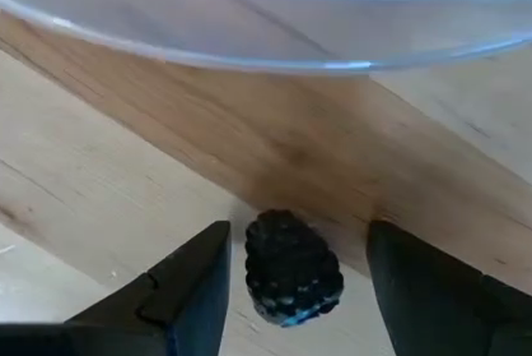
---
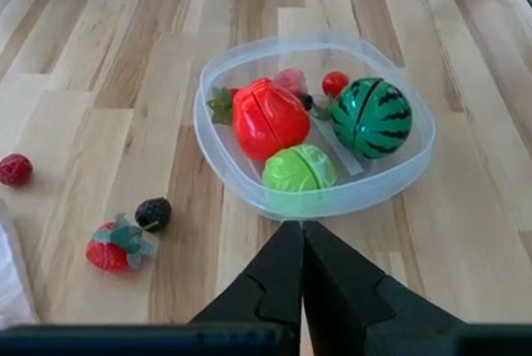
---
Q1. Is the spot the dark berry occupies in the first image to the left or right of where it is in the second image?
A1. right

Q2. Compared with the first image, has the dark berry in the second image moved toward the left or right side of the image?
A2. left

